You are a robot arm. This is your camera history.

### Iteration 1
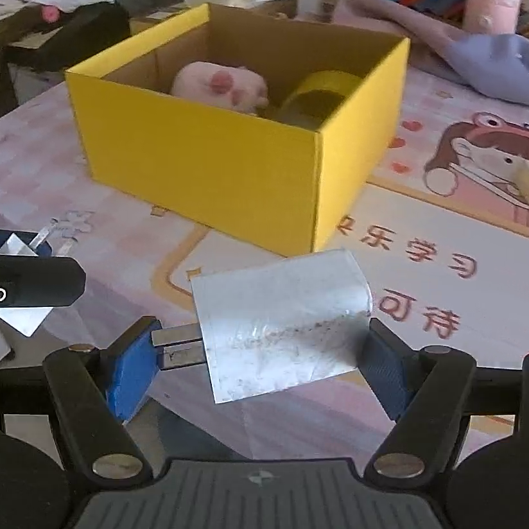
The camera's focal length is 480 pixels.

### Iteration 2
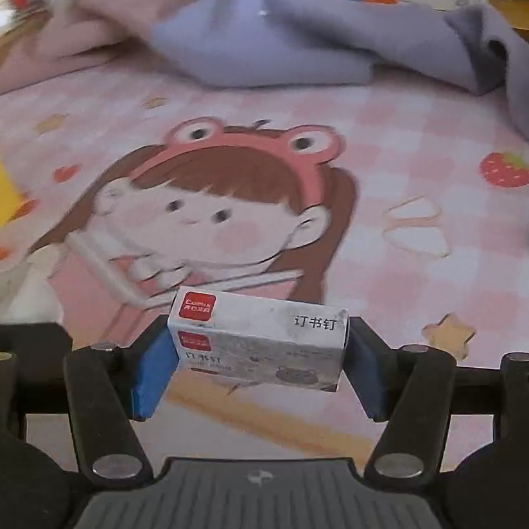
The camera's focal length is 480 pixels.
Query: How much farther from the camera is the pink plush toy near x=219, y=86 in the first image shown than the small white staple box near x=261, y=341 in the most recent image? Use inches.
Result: 12.7
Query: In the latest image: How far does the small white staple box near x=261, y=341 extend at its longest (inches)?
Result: 1.9
